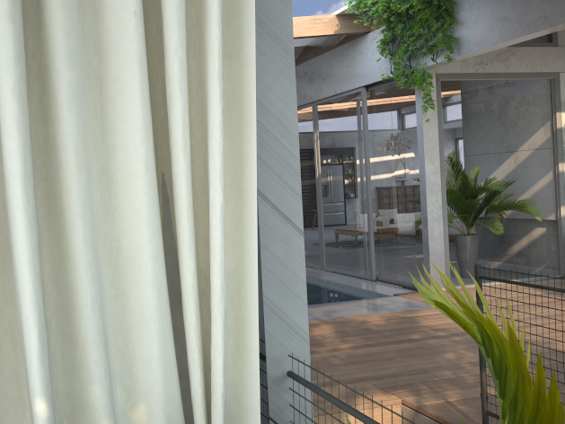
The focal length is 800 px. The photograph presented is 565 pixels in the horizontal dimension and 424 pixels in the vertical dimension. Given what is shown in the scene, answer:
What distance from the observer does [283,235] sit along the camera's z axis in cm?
234

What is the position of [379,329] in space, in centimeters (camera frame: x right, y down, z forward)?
(90, 109, 750)

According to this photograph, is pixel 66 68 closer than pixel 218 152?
Yes

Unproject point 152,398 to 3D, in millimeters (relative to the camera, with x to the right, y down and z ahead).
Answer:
(-340, 486, 2077)

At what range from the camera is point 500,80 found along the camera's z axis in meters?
10.2

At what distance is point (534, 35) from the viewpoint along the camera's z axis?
780 cm

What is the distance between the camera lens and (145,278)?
2046mm

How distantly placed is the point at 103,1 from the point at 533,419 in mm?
1454

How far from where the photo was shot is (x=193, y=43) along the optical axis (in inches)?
85.4

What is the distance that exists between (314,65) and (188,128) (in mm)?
10928

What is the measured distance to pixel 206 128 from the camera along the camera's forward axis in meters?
2.15

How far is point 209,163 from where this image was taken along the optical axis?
2.11 meters

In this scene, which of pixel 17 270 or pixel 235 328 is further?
pixel 235 328

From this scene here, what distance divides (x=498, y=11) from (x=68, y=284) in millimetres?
7117

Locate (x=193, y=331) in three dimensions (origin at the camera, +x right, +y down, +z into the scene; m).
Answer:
(-0.24, 0.32, 2.12)

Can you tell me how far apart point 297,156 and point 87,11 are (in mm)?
726

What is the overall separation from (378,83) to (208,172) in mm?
9046

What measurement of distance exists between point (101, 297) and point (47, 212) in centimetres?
26

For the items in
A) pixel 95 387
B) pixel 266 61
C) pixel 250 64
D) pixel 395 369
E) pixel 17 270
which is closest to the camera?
pixel 17 270

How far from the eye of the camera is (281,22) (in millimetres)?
2326

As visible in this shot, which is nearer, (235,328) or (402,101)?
(235,328)

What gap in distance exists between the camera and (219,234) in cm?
210

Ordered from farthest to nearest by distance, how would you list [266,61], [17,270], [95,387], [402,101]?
1. [402,101]
2. [266,61]
3. [95,387]
4. [17,270]
